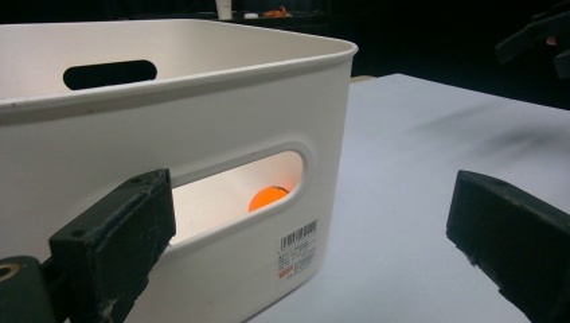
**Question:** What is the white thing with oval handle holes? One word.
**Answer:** Bin

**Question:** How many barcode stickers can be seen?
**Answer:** There is one barcode sticker.

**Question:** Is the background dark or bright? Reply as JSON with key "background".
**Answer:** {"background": "dark"}

**Question:** What distance is the bin at (168, 101) from the camera at? Use centimetres.
**Answer:** 9.0cm

**Question:** What's the distance to the surface at (213, 154) from the camera position? Use centimetres.
**Answer:** 10.7cm

